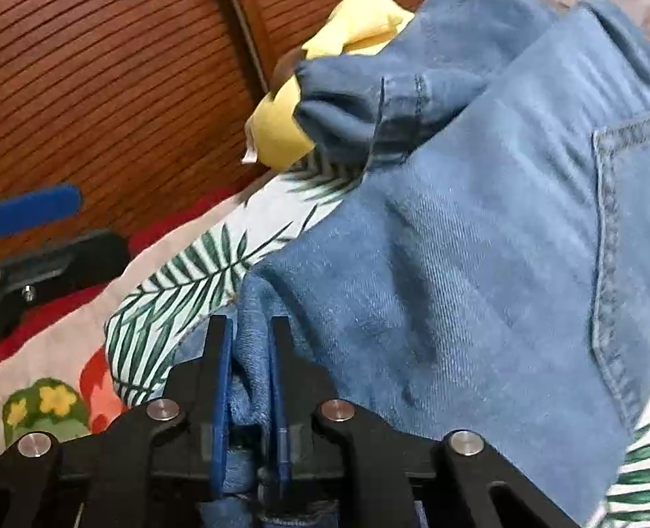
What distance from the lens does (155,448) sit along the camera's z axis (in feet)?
0.242

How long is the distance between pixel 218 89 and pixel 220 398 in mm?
728

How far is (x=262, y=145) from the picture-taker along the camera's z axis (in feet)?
1.789

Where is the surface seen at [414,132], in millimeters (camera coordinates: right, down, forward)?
(50, -69, 217)

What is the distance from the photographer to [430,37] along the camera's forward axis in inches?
12.07

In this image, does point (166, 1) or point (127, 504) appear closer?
point (127, 504)

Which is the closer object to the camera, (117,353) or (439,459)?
(439,459)

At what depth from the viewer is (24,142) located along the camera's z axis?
49.6cm

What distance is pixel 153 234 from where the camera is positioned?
70.7 centimetres

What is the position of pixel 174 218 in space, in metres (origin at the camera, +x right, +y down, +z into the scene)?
(-0.276, -0.082, 0.739)

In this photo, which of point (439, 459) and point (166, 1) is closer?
point (439, 459)

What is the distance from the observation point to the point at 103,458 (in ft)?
0.207

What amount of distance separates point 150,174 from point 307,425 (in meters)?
0.697

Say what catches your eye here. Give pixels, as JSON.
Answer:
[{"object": "jeans", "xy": [456, 263]}]

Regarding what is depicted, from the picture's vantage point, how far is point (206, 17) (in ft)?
2.045

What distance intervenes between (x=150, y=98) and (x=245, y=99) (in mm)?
201

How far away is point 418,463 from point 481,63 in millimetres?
296

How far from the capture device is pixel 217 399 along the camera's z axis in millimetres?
88
